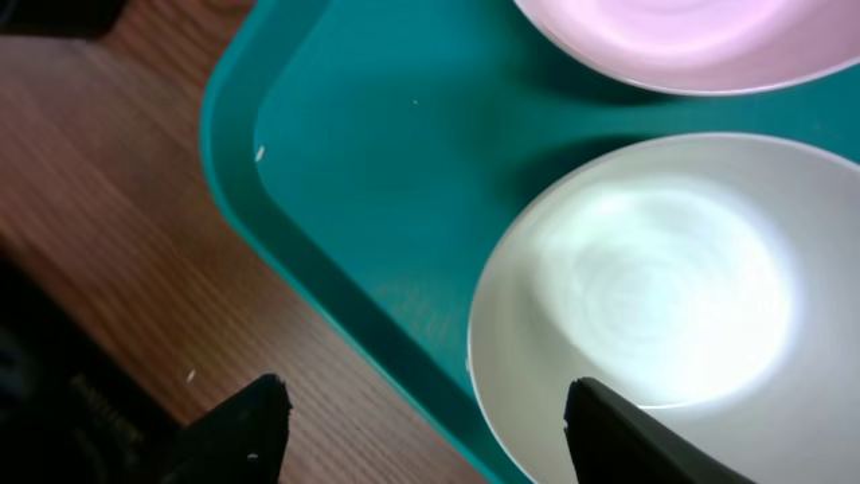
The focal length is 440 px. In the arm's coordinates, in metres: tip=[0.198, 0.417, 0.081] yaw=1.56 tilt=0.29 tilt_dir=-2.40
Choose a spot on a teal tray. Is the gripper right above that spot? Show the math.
Teal tray: pixel (413, 113)
Where the gripper would land: (467, 285)
Offset right in the picture ~ -0.022 m
Offset up in the picture ~ 0.065 m
Picture right, in the arm's axes = (cos(yaw), sin(yaw)) = (cos(1.56), sin(1.56)) = (0.011, 1.000)
Picture up, in the arm's axes = (-sin(yaw), cos(yaw)) = (-1.000, 0.011)
Move = offset right * picture right + offset up * picture up = -0.022 * (0.011, 1.000) + 0.065 * (-1.000, 0.011) = (-0.065, -0.021) m
Goal = tip + move = (0.198, 0.417) + (-0.065, -0.021) = (0.133, 0.396) m
Distance to move = sqrt((-0.065)**2 + (-0.021)**2) = 0.068 m
Lined up (within 0.02 m)? 0.068 >= 0.02, so no
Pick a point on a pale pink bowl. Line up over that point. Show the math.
Pale pink bowl: pixel (691, 47)
Where the gripper would land: (467, 285)
Offset right in the picture ~ 0.070 m
Offset up in the picture ~ 0.085 m
Picture right, in the arm's axes = (cos(yaw), sin(yaw)) = (cos(1.56), sin(1.56)) = (0.011, 1.000)
Picture up, in the arm's axes = (-sin(yaw), cos(yaw)) = (-1.000, 0.011)
Move = offset right * picture right + offset up * picture up = 0.070 * (0.011, 1.000) + 0.085 * (-1.000, 0.011) = (-0.084, 0.071) m
Goal = tip + move = (0.198, 0.417) + (-0.084, 0.071) = (0.114, 0.488) m
Distance to move = sqrt((-0.084)**2 + 0.071**2) = 0.110 m
Lined up to begin with (within 0.02 m)? 0.110 >= 0.02, so no
